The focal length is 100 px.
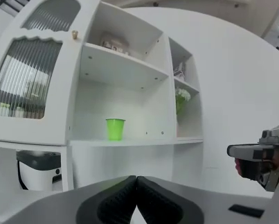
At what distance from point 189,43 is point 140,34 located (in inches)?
17.59

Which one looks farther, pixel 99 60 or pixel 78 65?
pixel 99 60

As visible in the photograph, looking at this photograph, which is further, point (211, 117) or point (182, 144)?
point (182, 144)

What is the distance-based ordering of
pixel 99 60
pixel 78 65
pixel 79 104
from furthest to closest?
pixel 79 104 > pixel 99 60 > pixel 78 65

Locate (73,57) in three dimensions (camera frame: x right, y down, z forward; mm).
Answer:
(-189, -162, 259)

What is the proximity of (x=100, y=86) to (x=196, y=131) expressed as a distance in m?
0.628

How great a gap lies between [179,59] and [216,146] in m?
0.664

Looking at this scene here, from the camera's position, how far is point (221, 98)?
552 mm

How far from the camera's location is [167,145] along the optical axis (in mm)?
811

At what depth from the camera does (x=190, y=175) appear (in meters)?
0.587

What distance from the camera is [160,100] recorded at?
1.714 ft

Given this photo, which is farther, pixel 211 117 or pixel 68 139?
pixel 211 117

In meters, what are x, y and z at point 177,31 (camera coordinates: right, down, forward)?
(0.364, -0.772, 0.862)

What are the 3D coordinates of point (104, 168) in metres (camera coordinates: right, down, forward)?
(-0.354, 0.570, 0.938)

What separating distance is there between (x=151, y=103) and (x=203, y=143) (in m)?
0.403

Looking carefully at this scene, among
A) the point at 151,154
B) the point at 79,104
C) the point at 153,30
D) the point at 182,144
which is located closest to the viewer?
the point at 79,104

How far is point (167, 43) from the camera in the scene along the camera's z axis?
0.553 metres

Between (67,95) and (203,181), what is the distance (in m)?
0.804

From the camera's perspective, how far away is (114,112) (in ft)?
1.847

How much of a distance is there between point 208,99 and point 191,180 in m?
0.540

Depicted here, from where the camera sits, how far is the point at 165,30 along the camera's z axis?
1.865 feet

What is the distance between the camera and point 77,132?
445 mm

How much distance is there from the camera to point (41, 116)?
20.0 cm
